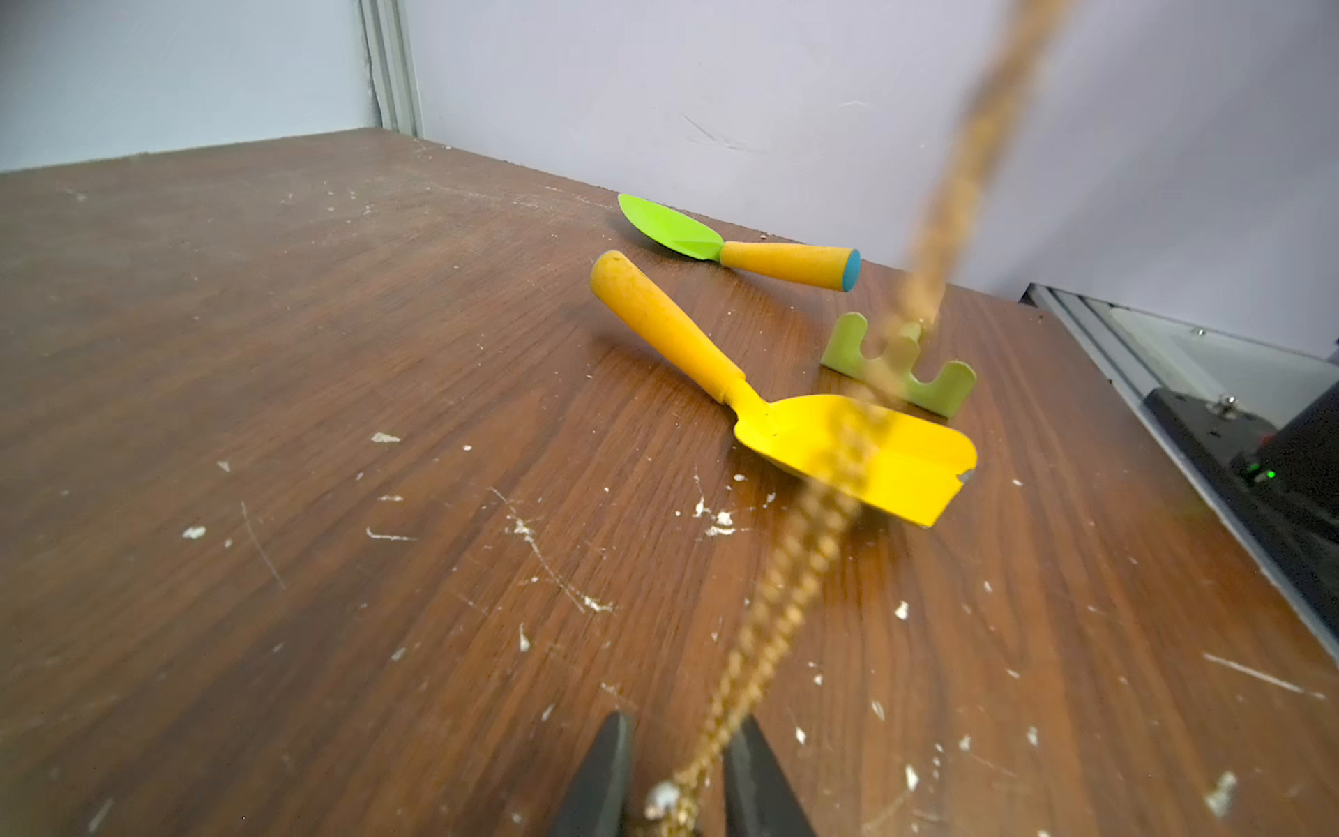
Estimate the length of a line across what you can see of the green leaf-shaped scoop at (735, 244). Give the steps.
Real size ≈ 18.5 cm
Opposite edges: (628, 218), (858, 274)
Size in the image = √((858 - 628)² + (274 - 218)²) = 237 px
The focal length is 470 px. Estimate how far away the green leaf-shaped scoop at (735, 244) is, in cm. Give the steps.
Distance = focal length × real size / size in the image = 470 × 18.5 / 237 = 36.7 cm
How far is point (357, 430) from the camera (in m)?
0.182
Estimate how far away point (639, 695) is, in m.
0.126
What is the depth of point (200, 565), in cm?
13.4
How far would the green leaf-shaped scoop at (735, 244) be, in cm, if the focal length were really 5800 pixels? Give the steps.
Distance = focal length × real size / size in the image = 5800 × 18.5 / 237 = 452.7 cm
